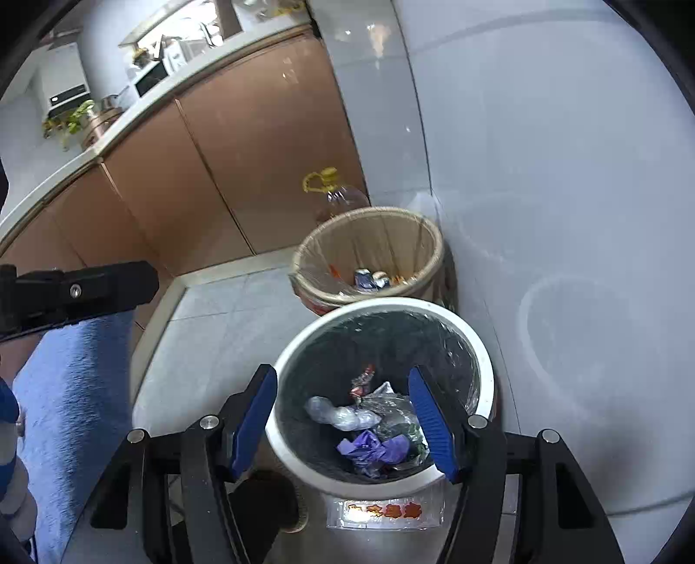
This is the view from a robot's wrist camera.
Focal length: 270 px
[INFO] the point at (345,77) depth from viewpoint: 36.6 centimeters
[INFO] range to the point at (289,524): 36.1 centimeters
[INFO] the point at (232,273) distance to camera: 101.6 centimeters
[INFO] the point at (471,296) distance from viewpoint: 37.7 centimeters
